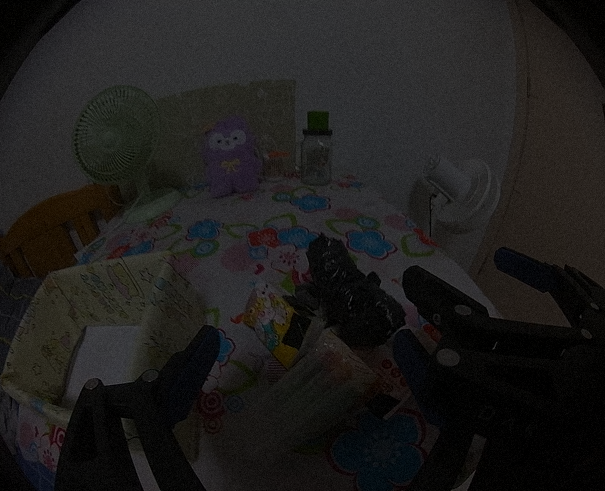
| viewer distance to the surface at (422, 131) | 64.2 centimetres |
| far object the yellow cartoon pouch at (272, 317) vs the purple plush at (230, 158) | the purple plush |
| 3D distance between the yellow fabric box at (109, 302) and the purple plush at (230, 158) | 40.9 centimetres |
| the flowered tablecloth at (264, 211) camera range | 43.6 centimetres |
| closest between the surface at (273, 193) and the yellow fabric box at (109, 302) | the yellow fabric box at (109, 302) |
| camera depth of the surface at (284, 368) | 19.4 centimetres |
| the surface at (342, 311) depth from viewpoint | 17.9 centimetres |
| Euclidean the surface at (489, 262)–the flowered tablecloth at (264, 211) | 124.1 centimetres |
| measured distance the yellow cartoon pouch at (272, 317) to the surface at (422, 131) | 80.8 centimetres |
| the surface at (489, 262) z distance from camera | 99.2 centimetres |
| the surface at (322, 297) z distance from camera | 20.2 centimetres |
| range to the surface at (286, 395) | 13.6 centimetres |
